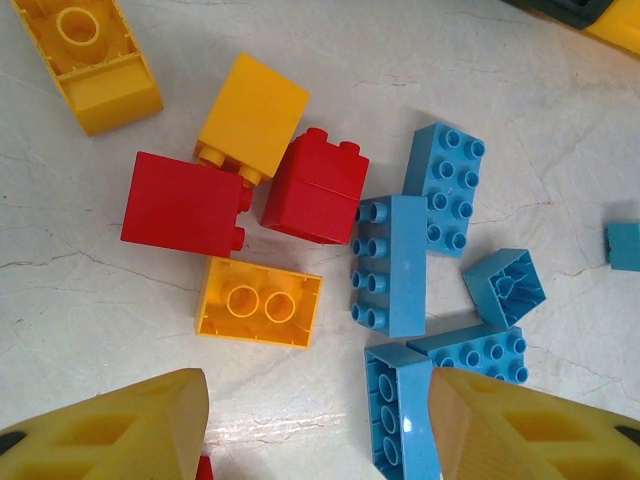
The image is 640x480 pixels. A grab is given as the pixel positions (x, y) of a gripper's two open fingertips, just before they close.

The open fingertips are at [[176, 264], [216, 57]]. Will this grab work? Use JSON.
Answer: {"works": true}

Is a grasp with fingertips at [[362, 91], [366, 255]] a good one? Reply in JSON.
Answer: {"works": false, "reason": "slips"}

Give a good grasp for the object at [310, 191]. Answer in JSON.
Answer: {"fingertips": [[272, 262], [308, 82]]}

